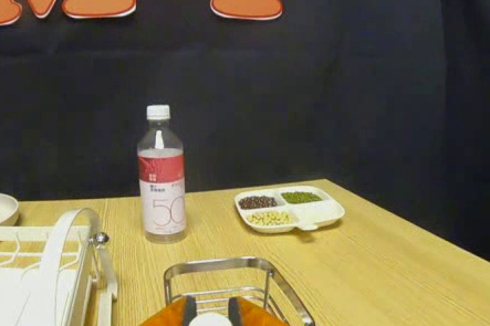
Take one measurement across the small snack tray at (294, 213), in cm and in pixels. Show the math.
Real size ≈ 15.5 cm
Edge pixels: (238, 212), (341, 205)
Size in the image = sqrt((341 - 238)^2 + (212 - 205)^2) = 103 px
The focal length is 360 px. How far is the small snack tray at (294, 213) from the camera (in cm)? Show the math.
Distance = focal length * real size / size in the image = 360 * 15.5 / 103 = 54.2 cm
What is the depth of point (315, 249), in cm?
41.3
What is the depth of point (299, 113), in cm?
74.5
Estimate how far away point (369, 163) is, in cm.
77.3
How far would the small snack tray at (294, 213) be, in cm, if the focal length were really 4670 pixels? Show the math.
Distance = focal length * real size / size in the image = 4670 * 15.5 / 103 = 702.8 cm
